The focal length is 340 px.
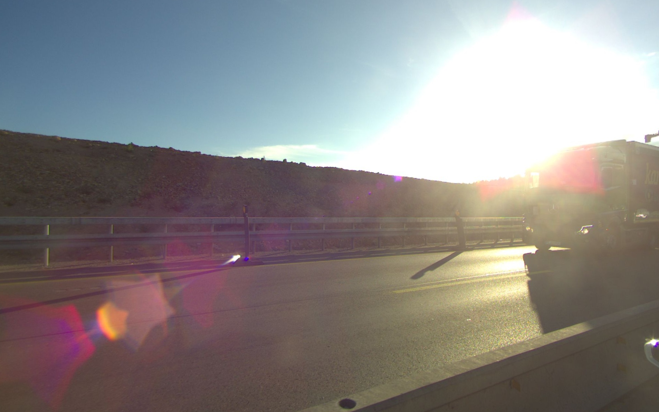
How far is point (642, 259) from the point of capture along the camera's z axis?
33.4 feet

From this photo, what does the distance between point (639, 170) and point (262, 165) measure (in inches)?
704

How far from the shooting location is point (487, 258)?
1009 centimetres

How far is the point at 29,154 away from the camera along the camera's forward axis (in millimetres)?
14807

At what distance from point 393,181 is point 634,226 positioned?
1529 centimetres

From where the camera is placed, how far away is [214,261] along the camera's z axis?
867cm

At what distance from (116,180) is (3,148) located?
4598 mm

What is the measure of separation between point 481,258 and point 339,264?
4.37m

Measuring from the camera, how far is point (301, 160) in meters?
24.0

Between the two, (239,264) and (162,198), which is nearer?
(239,264)

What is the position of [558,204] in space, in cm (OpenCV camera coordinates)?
(785, -4, 1160)

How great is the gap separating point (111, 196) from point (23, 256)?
15.0ft

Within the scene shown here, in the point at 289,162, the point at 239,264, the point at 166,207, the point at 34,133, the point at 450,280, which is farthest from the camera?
the point at 289,162

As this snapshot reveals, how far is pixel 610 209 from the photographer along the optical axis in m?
11.7

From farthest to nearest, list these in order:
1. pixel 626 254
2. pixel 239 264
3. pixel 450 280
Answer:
pixel 626 254 → pixel 239 264 → pixel 450 280

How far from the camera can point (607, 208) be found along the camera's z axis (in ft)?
38.0

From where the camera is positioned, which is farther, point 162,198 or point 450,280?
point 162,198

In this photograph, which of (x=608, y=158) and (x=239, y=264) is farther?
(x=608, y=158)

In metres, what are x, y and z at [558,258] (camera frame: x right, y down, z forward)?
(6.89, 1.51, 10.18)

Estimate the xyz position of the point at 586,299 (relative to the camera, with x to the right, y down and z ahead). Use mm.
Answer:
(4317, 1508, 5664)

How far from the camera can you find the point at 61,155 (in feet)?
50.9

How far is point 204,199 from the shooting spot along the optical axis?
16418 millimetres

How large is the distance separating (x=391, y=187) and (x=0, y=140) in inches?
848
